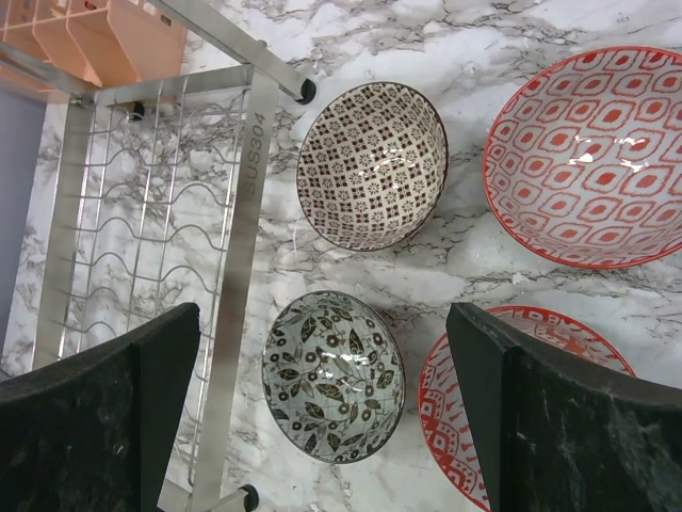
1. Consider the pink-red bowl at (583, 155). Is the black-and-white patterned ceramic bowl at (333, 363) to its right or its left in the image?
Left
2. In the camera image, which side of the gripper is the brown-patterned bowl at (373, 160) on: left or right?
Right
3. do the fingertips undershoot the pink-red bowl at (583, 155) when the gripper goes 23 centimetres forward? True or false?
False
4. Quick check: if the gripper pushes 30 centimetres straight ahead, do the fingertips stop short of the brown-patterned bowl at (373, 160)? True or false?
False
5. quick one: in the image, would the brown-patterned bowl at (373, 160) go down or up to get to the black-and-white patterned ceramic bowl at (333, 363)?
Down
